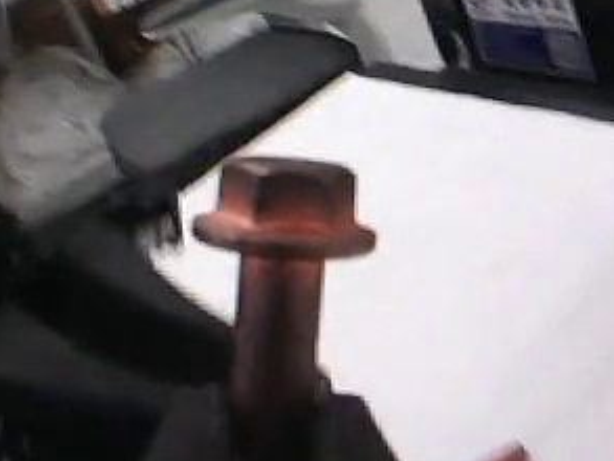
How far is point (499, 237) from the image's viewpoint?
1.981ft

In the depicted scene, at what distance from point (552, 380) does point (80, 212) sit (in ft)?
0.974

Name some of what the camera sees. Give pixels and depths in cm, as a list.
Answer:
- copper bolt (283,221): 10.3 cm

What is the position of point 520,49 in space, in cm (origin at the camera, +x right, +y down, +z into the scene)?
(16.0, -13.6, 77.3)

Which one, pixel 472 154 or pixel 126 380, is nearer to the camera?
pixel 126 380

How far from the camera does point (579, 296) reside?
53.4cm

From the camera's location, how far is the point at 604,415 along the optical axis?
45.9 cm

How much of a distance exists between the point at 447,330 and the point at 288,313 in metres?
0.452

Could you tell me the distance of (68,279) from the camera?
0.244 meters

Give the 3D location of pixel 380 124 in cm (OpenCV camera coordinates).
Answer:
(5.7, -8.3, 79.9)

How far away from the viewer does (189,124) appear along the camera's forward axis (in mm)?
1683

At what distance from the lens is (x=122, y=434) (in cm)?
22.6

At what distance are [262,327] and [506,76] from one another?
727 millimetres

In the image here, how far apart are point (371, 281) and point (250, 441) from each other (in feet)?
1.669

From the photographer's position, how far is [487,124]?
73.2 centimetres

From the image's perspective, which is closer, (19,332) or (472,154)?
(19,332)

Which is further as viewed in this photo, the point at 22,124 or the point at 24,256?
the point at 22,124

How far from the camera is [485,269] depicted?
583 millimetres
